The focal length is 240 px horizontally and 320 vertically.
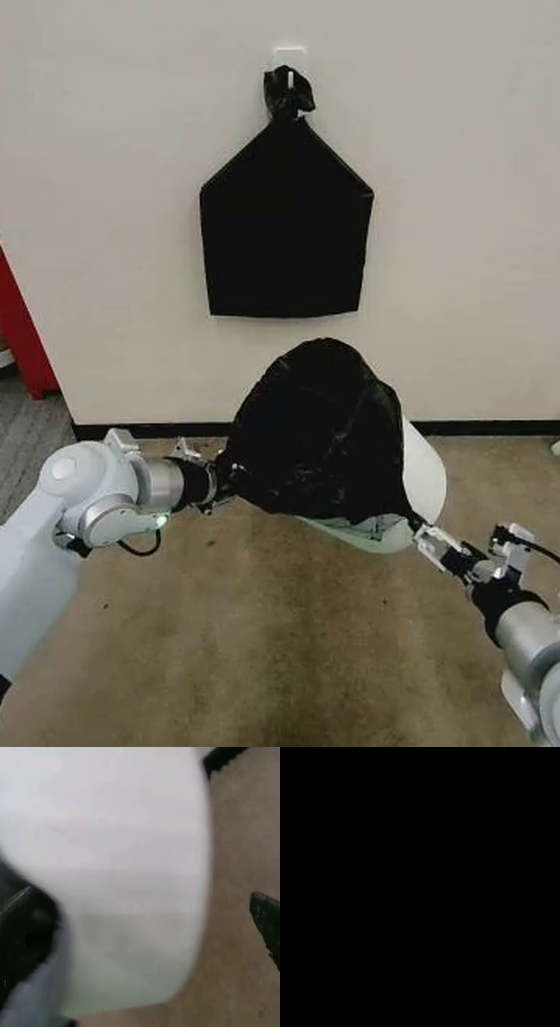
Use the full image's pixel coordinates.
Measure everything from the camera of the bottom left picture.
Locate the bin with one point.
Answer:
(123, 857)

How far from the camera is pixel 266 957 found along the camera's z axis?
1.442 feet

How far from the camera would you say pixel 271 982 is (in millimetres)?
421

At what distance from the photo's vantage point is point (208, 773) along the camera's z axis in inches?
24.60

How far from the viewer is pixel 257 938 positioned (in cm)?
45.8
